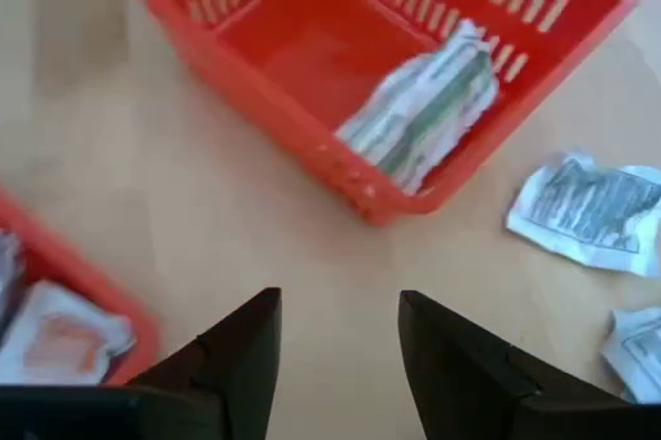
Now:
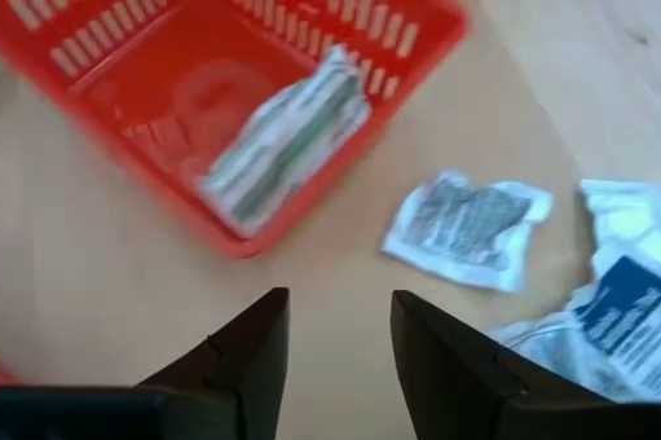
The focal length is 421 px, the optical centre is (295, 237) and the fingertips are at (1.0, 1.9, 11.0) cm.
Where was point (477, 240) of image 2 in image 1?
[605, 222]
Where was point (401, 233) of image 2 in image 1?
[524, 212]
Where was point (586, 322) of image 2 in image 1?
out of view
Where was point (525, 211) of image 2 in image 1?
[658, 196]
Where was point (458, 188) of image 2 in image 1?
[585, 170]
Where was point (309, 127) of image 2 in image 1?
[439, 99]
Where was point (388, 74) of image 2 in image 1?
[518, 51]
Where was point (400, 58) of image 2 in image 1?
[541, 33]
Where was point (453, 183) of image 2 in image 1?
[580, 164]
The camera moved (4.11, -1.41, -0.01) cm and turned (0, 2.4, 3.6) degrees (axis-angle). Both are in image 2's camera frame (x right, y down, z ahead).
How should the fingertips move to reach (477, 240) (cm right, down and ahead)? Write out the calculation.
In image 1: (605, 222)
Lens distortion: small
Corrected for the turn = (605, 222) rotated by (0, -2.4, -3.6) degrees = (577, 204)
Shift in x = 577 - 477 = 100 px
Pixels from centre = 577 - 295 = 282 px
Depth = (focal length * move right - pixels from centre * move ahead) / shift = (421 * 4.11 - 282 * (-0.01)) / 100 = (1730.31 - (-2.82)) / 100 = 1733.13 / 100 = 17.3 cm
Right of the camera = (x - centre x) * depth / focal length = (477 - 295) * 17.3 / 421 = 7.5 cm
Down from the camera = (y - centre y) * depth / focal length = (240 - 237) * 17.3 / 421 = 0.1 cm
From the fingertips = (right, down, depth) - fingertips = (7.5, 0.1, 17.3) - (1.0, 1.9, 11.0) = (6.5, -1.8, 6.3) cm
Between the fingers? no
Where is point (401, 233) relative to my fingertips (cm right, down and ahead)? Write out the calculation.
In image 1: (524, 212)
Lens distortion: small
Corrected for the turn = (524, 212) rotated by (0, -2.4, -3.6) degrees = (500, 199)
Shift in x = 500 - 401 = 99 px
Pixels from centre = 500 - 295 = 205 px
Depth = (focal length * move right - pixels from centre * move ahead) / shift = (421 * 4.11 - 205 * (-0.01)) / 99 = (1730.31 - (-2.05)) / 99 = 1732.36 / 99 = 17.5 cm
Right of the camera = (x - centre x) * depth / focal length = (401 - 295) * 17.5 / 421 = 4.4 cm
Down from the camera = (y - centre y) * depth / focal length = (233 - 237) * 17.5 / 421 = -0.2 cm
From the fingertips = (right, down, depth) - fingertips = (4.4, -0.2, 17.5) - (1.0, 1.9, 11.0) = (3.4, -2.1, 6.5) cm
Between the fingers? no
